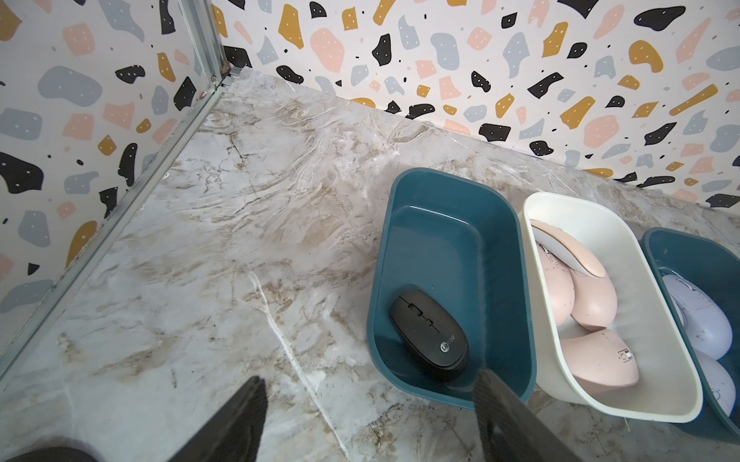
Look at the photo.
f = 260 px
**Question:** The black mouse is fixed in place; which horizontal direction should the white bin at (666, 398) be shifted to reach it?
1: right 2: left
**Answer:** 2: left

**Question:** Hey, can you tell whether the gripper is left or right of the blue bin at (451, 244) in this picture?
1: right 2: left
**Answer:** 2: left

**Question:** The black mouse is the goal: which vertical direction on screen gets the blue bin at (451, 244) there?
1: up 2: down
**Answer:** 2: down

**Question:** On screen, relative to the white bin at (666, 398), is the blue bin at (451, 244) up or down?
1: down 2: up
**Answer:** 2: up

